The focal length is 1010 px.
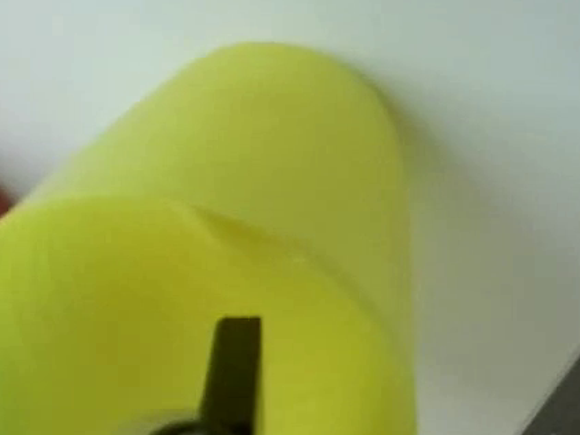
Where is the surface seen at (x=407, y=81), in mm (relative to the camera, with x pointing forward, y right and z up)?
(209, 24, 28)

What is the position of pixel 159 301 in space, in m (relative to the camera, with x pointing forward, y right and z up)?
(0.194, -0.025, -0.016)

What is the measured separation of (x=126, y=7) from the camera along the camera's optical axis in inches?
8.36

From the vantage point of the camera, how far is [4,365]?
0.518ft

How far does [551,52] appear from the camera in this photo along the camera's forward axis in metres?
0.200

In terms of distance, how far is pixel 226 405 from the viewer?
0.426 ft

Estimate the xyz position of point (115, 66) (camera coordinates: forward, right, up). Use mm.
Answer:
(220, -38, 33)

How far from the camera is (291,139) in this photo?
0.160 meters

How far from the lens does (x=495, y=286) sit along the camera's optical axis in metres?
0.230

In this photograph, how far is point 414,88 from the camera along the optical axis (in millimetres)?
209

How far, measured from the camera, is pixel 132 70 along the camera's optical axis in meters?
0.219

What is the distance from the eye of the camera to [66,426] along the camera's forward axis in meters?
0.167
